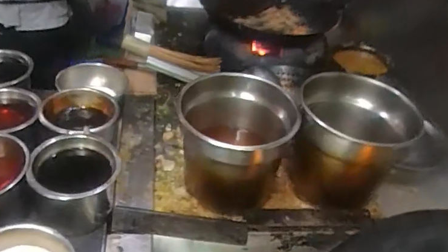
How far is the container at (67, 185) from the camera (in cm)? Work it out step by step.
Endpoints: (73, 133), (73, 235)
True size ≈ 18.5 cm
Size in pixels = 235 - 133 = 102 px
Focal length ≈ 420 px
Depth = focal length · true size / size in pixels = 420 · 18.5 / 102 = 76.2 cm
